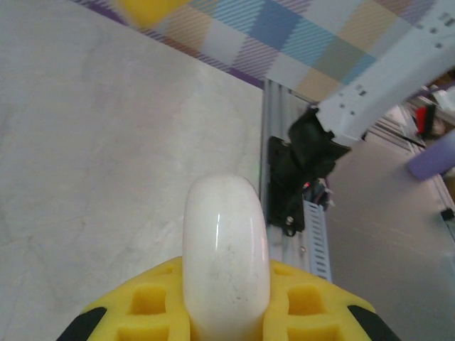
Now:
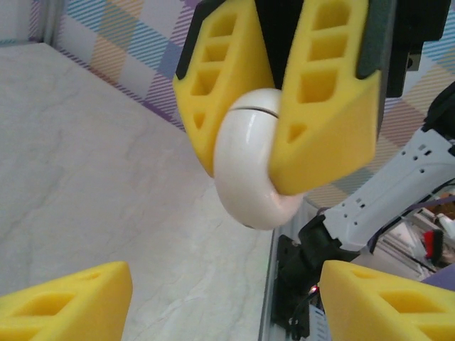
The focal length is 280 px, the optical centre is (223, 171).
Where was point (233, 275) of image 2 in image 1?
hidden
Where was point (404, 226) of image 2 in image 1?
[396, 106]
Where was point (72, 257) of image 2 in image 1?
[48, 201]
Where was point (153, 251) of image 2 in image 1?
[136, 178]
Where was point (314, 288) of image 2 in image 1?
[306, 185]
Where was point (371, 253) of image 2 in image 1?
[363, 139]
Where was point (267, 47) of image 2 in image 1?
moved
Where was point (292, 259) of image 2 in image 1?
[283, 161]
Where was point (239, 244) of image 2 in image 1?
[227, 154]
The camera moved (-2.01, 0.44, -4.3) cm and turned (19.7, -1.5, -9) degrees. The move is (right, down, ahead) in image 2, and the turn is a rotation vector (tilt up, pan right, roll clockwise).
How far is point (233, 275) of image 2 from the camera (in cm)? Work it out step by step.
In image 1: hidden, so can't triangulate
Depth ≈ 46.7 cm
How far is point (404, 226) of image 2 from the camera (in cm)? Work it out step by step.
In image 1: (396, 106)
Lens distortion: small
With the camera's turn undone = (396, 106) rotated by (-19.7, 1.5, 9) degrees = (406, 232)
Parallax in y = 232 − 226 = 6 px, too small to triangulate
Depth ≈ 100.8 cm
